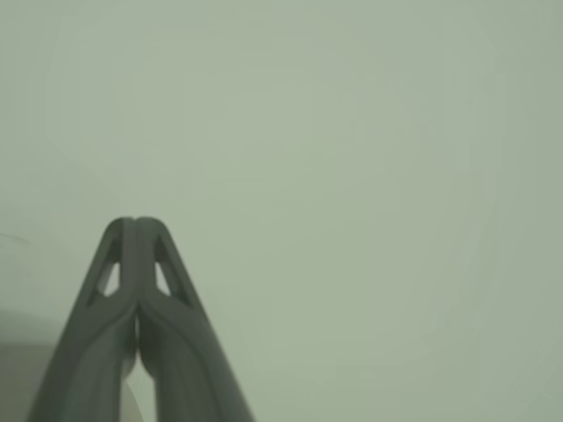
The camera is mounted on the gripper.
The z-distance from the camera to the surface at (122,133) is 57 cm.
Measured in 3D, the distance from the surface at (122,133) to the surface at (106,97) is 5 cm.
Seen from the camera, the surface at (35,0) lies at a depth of 47 cm.
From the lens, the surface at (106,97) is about 54 cm away.
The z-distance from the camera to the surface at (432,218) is 67 cm.
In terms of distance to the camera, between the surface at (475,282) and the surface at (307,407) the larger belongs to the surface at (307,407).
